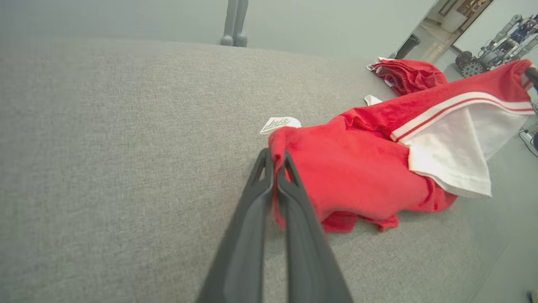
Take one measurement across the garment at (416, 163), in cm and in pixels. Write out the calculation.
Real size ≈ 13.2 cm
Edge pixels: (397, 97), (430, 212)
Apparent size = √((430 - 397)² + (212 - 97)²) = 120 px
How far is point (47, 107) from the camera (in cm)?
17.3
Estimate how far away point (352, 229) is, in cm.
19.8
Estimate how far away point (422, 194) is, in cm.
20.4
